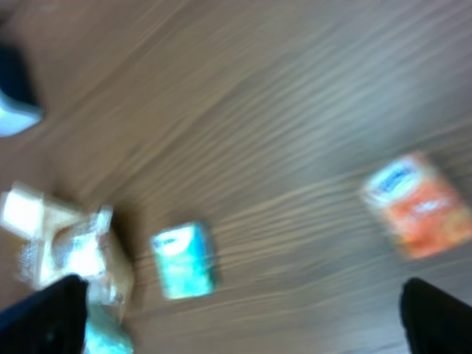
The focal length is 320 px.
How wide is the teal packet at pixel (179, 245), so I know how far to open the claw in mm? 61
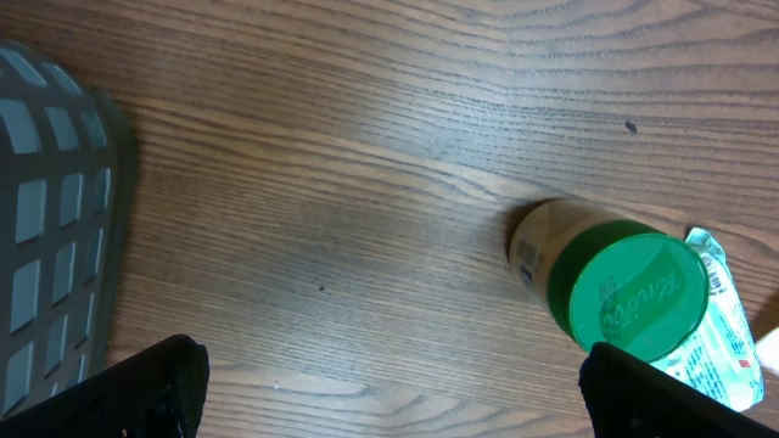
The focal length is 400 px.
How wide is the green-lid jar at pixel (615, 275), so I know how far to open the claw in mm? 62
